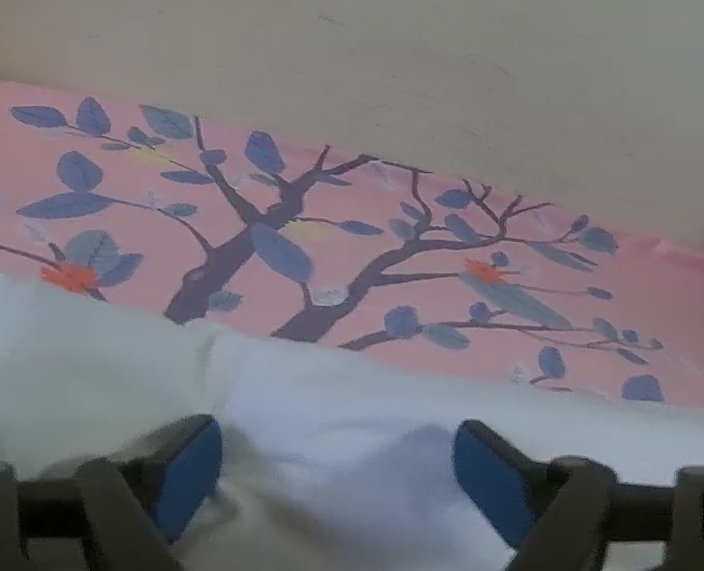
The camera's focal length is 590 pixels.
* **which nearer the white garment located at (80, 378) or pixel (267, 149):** The white garment located at (80, 378)
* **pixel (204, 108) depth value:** 40.5 centimeters
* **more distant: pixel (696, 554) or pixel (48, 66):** Pixel (48, 66)
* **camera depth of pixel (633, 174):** 45.6 centimeters
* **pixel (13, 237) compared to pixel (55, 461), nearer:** Pixel (55, 461)
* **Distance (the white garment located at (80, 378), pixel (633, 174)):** 46.1 centimeters
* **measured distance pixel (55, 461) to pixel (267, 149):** 32.5 centimeters
